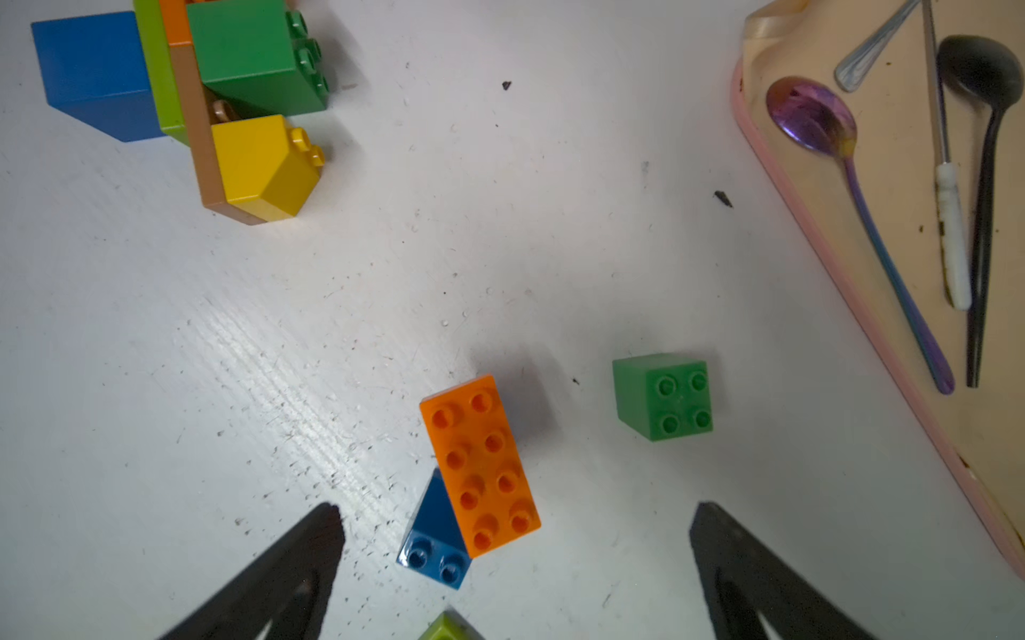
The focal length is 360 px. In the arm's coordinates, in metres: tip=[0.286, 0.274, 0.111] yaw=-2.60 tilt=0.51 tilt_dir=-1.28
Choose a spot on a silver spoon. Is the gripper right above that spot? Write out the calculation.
Silver spoon: pixel (871, 52)
Spot straight below the gripper: (498, 454)
Error right in the picture: about 0.232 m
Error up in the picture: about 0.206 m
Picture right, in the arm's axes = (cos(yaw), sin(yaw)) = (cos(-2.60), sin(-2.60)) = (-0.857, -0.516)
Picture up, in the arm's axes = (-sin(yaw), cos(yaw)) = (0.516, -0.857)
Move = error right * picture right + error up * picture up = 0.232 * (-0.857, -0.516) + 0.206 * (0.516, -0.857) = (-0.093, -0.296) m
Goal = tip + move = (0.286, 0.274) + (-0.093, -0.296) = (0.193, -0.022) m
Length of the move = sqrt((-0.093)^2 + (-0.296)^2) = 0.310 m
Lined up (within 0.02 m)? 0.310 >= 0.02, so no
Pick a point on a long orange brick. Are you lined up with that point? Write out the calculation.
Long orange brick: pixel (480, 465)
Spot straight below the gripper: (498, 454)
Error right in the picture: about -0.007 m
Error up in the picture: about -0.005 m
Picture right, in the arm's axes = (cos(yaw), sin(yaw)) = (cos(-2.60), sin(-2.60)) = (-0.857, -0.516)
Picture up, in the arm's axes = (-sin(yaw), cos(yaw)) = (0.516, -0.857)
Move = error right * picture right + error up * picture up = -0.007 * (-0.857, -0.516) + (-0.005) * (0.516, -0.857) = (0.003, 0.008) m
Goal = tip + move = (0.286, 0.274) + (0.003, 0.008) = (0.289, 0.282) m
Length of the move = sqrt(0.003^2 + 0.008^2) = 0.009 m
Lined up (within 0.02 m)? 0.009 < 0.02, so yes
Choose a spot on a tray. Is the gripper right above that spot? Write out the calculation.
Tray: pixel (887, 232)
Spot straight below the gripper: (498, 454)
Error right in the picture: about 0.243 m
Error up in the picture: about 0.103 m
Picture right, in the arm's axes = (cos(yaw), sin(yaw)) = (cos(-2.60), sin(-2.60)) = (-0.857, -0.516)
Picture up, in the arm's axes = (-sin(yaw), cos(yaw)) = (0.516, -0.857)
Move = error right * picture right + error up * picture up = 0.243 * (-0.857, -0.516) + 0.103 * (0.516, -0.857) = (-0.155, -0.214) m
Goal = tip + move = (0.286, 0.274) + (-0.155, -0.214) = (0.131, 0.060) m
Length of the move = sqrt((-0.155)^2 + (-0.214)^2) = 0.264 m
Lined up (within 0.02 m)? 0.264 >= 0.02, so no
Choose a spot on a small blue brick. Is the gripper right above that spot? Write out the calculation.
Small blue brick: pixel (435, 546)
Spot straight below the gripper: (498, 454)
Error right in the picture: about -0.026 m
Error up in the picture: about -0.046 m
Picture right, in the arm's axes = (cos(yaw), sin(yaw)) = (cos(-2.60), sin(-2.60)) = (-0.857, -0.516)
Picture up, in the arm's axes = (-sin(yaw), cos(yaw)) = (0.516, -0.857)
Move = error right * picture right + error up * picture up = -0.026 * (-0.857, -0.516) + (-0.046) * (0.516, -0.857) = (-0.001, 0.053) m
Goal = tip + move = (0.286, 0.274) + (-0.001, 0.053) = (0.285, 0.327) m
Length of the move = sqrt((-0.001)^2 + 0.053^2) = 0.053 m
Lined up (within 0.02 m)? 0.053 >= 0.02, so no
